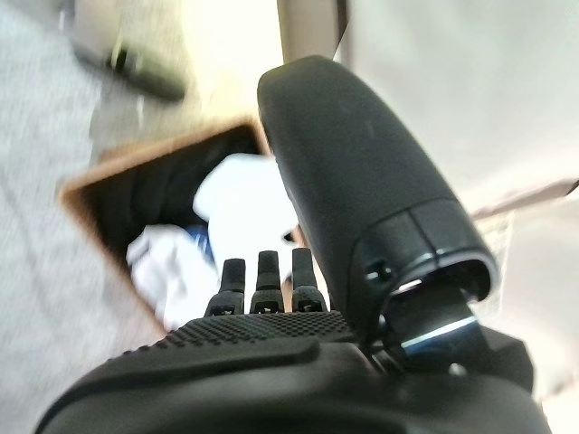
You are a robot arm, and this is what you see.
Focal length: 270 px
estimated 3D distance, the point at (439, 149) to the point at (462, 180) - 5.9 cm
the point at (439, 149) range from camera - 38.5 cm
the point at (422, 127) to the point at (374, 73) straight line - 10.3 cm
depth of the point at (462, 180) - 39.7 cm
